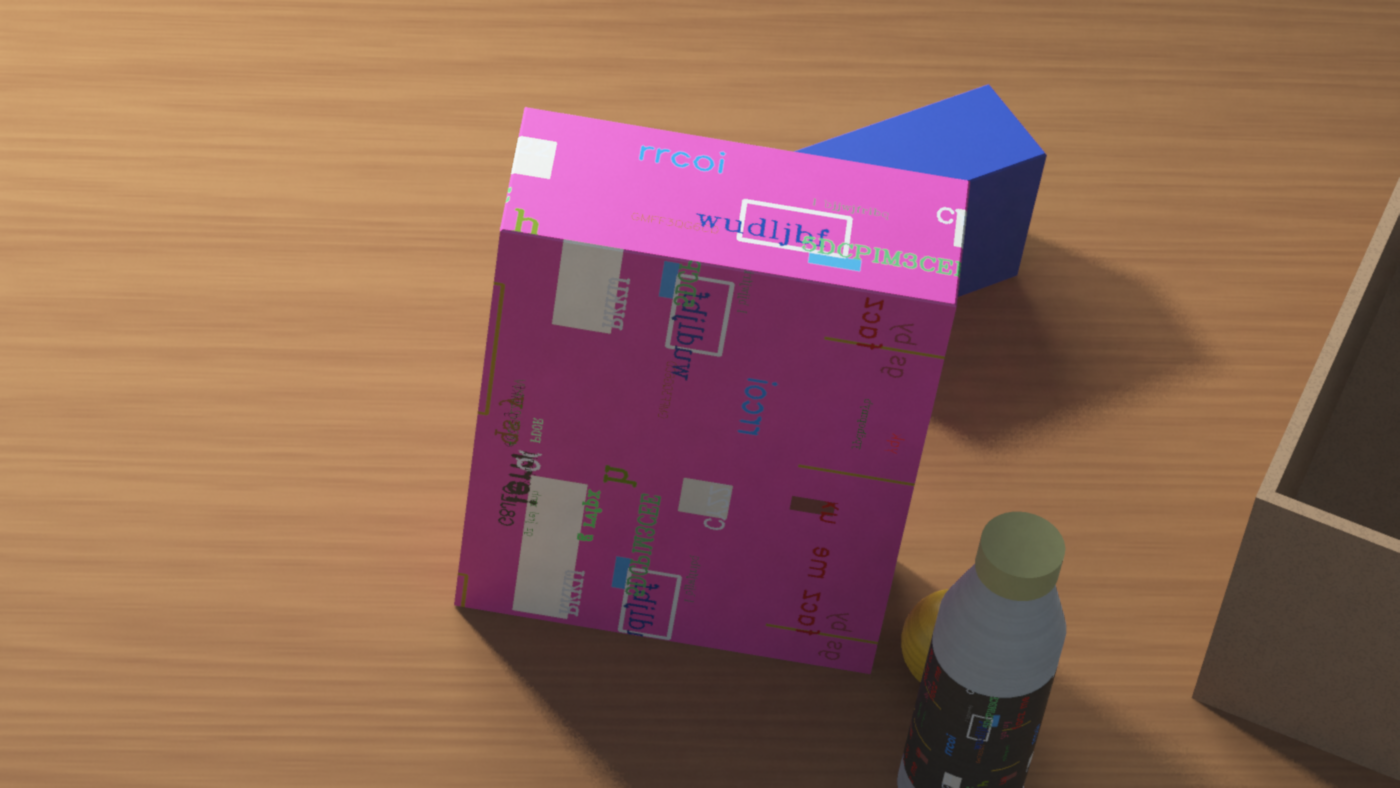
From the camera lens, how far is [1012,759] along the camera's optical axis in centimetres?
169.9

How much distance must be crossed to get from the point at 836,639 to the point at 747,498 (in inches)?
3.30

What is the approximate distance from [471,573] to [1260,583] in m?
0.294

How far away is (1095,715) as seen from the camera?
177.5 centimetres

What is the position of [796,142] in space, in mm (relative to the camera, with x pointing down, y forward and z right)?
(-105, 1957, 40)

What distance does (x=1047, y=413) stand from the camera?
6.145 ft

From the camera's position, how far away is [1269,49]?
6.652ft

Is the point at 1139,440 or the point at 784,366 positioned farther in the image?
the point at 1139,440

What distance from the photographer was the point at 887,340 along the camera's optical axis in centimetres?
163.6

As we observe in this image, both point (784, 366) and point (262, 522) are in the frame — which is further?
point (262, 522)

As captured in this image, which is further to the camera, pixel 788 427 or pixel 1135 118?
pixel 1135 118

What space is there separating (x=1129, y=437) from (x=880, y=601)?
17.6 centimetres

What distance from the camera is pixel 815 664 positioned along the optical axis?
1.774m

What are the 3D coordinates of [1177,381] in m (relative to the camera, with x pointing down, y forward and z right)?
(-0.005, 1.893, 0.193)

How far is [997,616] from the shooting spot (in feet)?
5.396

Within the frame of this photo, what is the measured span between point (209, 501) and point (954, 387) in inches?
12.00

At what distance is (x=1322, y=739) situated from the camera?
5.815 feet
